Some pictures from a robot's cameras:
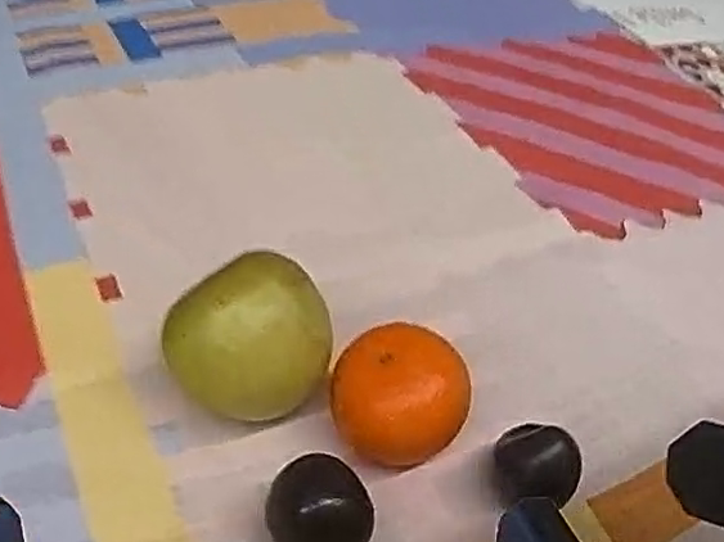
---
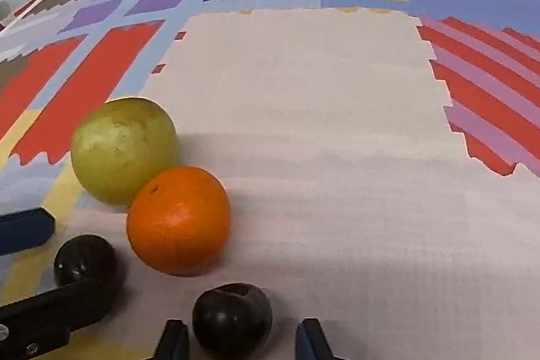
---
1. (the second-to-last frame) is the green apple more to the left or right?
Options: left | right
left
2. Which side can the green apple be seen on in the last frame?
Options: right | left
left
